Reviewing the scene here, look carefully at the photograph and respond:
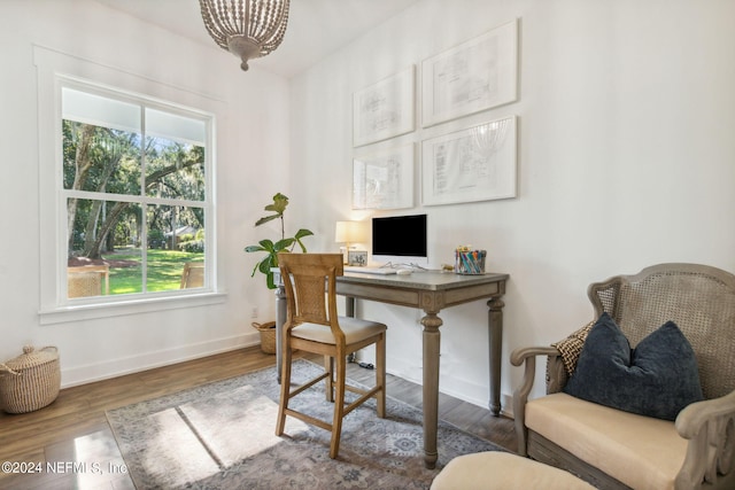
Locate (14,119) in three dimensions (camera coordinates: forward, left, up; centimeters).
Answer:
(233, 241, 85)

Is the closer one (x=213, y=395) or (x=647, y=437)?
(x=647, y=437)

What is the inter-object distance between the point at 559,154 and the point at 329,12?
2127 mm

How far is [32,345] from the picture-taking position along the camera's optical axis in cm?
239

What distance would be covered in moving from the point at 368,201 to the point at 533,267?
1.45 metres

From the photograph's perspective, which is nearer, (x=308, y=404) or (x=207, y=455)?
(x=207, y=455)

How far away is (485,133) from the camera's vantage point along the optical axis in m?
2.21

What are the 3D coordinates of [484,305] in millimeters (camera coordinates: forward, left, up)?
(2262, -773, -404)

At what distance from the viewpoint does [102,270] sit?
2.79 meters

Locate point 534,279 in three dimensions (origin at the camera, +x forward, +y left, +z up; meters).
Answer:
(2.04, -1.00, -0.21)

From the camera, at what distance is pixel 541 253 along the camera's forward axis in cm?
201

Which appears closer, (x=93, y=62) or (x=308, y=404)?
(x=308, y=404)

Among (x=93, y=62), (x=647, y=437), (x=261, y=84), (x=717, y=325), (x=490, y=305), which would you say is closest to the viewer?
(x=647, y=437)

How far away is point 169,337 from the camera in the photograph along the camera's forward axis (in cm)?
304

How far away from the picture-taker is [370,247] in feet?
9.65

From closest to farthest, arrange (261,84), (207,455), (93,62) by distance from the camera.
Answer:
(207,455), (93,62), (261,84)

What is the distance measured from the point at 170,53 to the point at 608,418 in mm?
3943

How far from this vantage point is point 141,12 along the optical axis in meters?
2.78

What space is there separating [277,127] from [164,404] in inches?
112

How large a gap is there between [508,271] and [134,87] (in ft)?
10.7

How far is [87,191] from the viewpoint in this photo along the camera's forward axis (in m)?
2.71

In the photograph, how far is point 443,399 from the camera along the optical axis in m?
2.33

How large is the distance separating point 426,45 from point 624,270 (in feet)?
6.58
